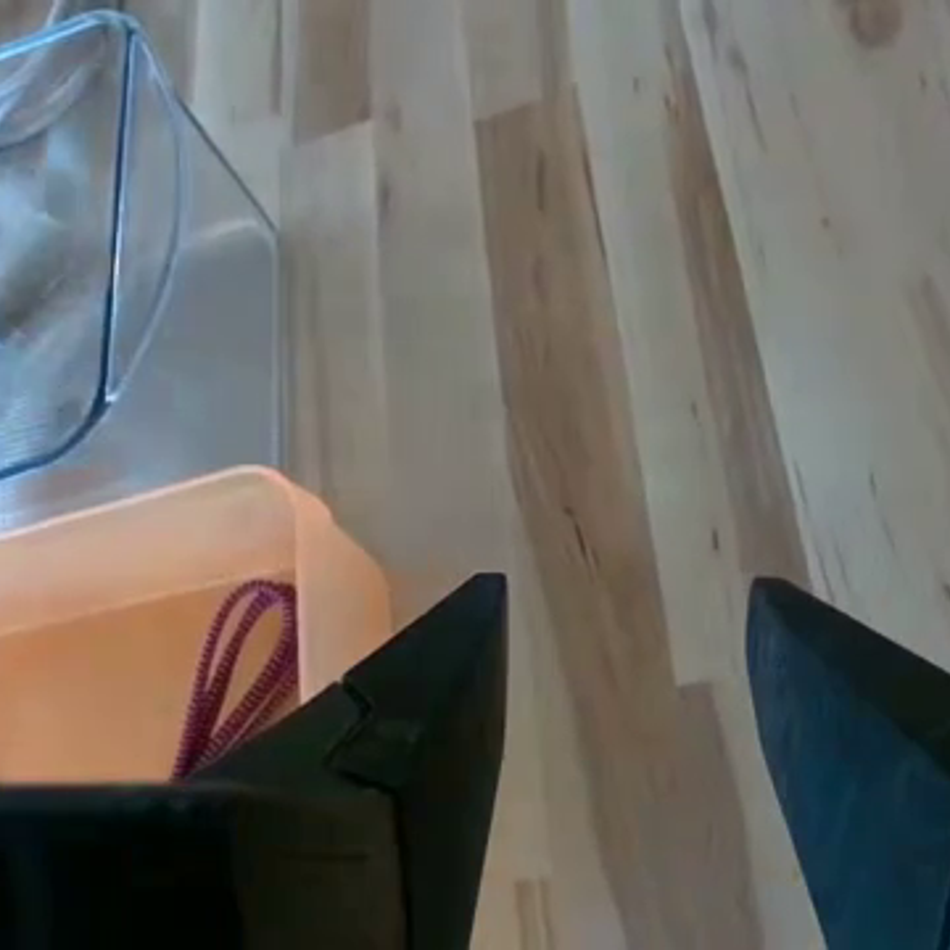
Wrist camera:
Question: What's the remaining forward stroke to the orange tray at 30,634?
1: 13.4 centimetres 2: 18.8 centimetres
Answer: 2

Question: In the photo, does the orange tray at 30,634 appear to the left of the hand?
1: Yes 2: No
Answer: 1

Question: Wrist camera view: which way, up or down, to aim the gripper at the orange tray at 30,634?
1: up 2: down
Answer: 2

